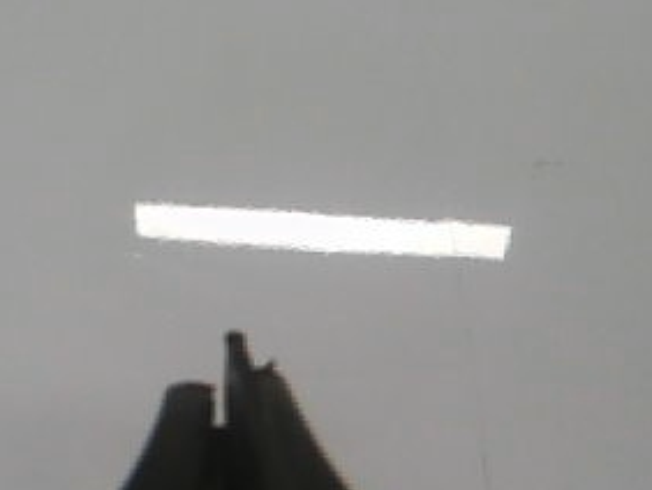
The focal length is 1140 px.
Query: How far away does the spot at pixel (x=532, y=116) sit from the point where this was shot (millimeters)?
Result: 367 mm, roughly.
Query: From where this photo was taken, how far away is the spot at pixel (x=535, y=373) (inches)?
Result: The camera is 14.1 in from the spot at pixel (x=535, y=373).
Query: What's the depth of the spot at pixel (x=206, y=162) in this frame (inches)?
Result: Approximately 14.1 in.
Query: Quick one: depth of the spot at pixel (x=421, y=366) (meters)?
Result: Around 0.357 m.
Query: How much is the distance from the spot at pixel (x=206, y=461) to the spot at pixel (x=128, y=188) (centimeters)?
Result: About 26.8 cm.
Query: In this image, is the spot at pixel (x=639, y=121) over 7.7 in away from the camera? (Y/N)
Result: Y
